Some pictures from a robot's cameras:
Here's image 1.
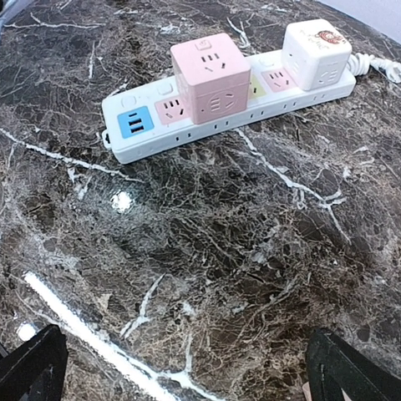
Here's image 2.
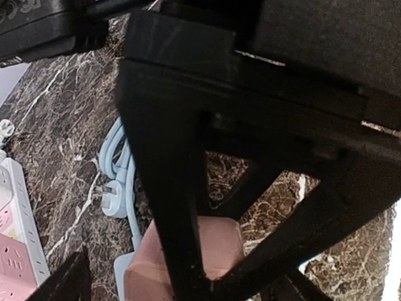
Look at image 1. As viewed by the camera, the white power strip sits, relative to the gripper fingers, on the left.
